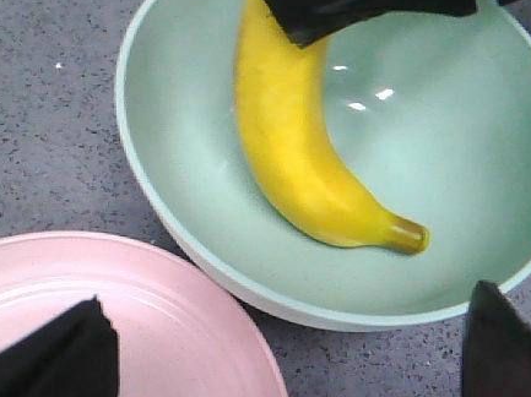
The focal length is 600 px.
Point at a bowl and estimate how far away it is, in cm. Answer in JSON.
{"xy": [449, 119], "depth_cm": 32.7}
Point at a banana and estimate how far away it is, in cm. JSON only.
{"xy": [302, 177], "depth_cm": 28.6}
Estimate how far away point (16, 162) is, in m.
0.315
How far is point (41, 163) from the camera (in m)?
0.317
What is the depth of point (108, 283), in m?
0.281
